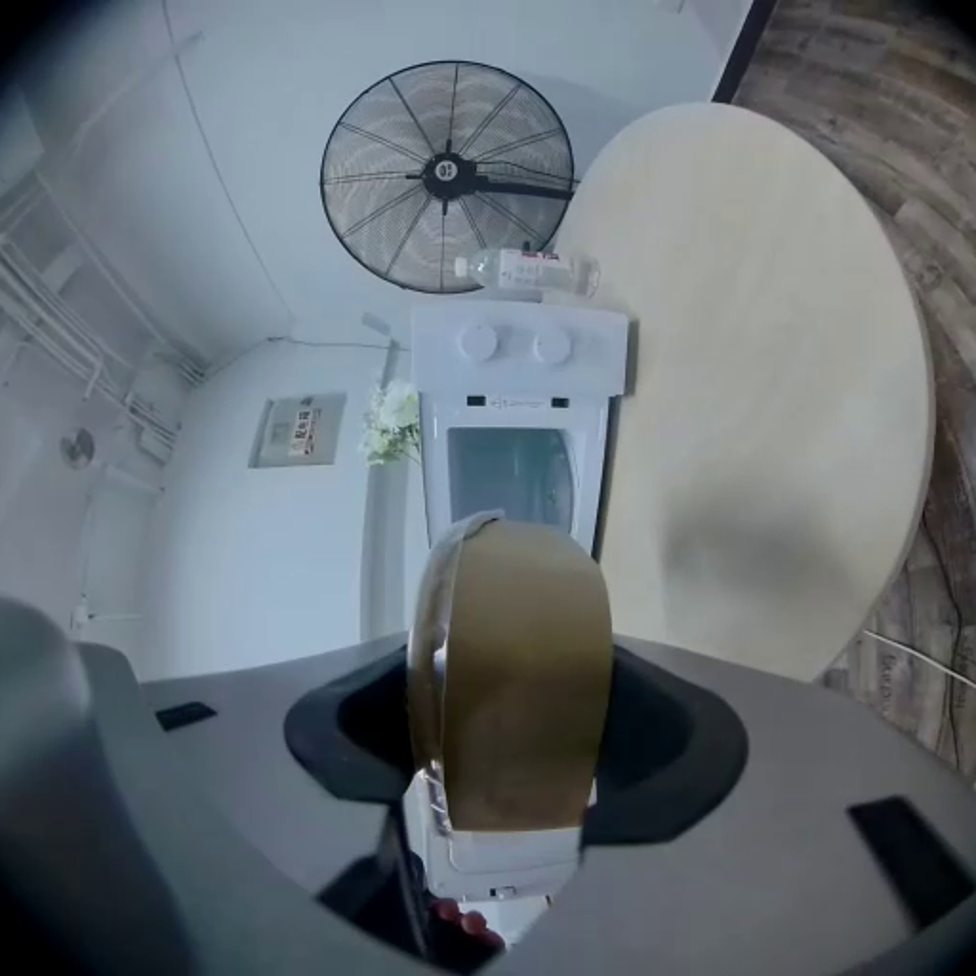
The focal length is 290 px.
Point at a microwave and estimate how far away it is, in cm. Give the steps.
Position in the image: (517, 412)
Endpoints: (422, 421), (608, 428)
Apparent size = √((608 − 422)² + (428 − 421)²) = 186 px
True size ≈ 23.6 cm
Depth = focal length × true size / apparent size = 290 × 23.6 / 186 = 36.8 cm
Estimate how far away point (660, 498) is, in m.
0.287
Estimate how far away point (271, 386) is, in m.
1.406
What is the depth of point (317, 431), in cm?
137.5
